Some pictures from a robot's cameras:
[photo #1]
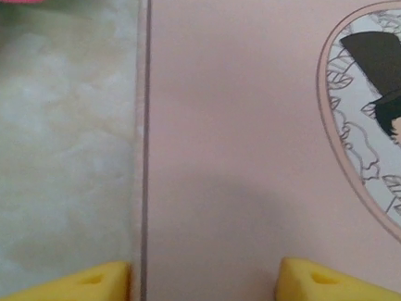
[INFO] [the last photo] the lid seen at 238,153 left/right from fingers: 0.3 inches right
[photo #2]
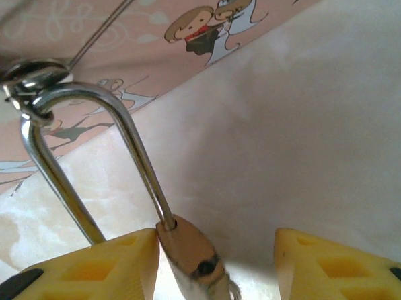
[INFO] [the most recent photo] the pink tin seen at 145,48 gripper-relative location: 0.7 inches left, then 2.5 inches up, then 0.1 inches forward
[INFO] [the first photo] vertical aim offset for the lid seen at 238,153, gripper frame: 1.0 inches up
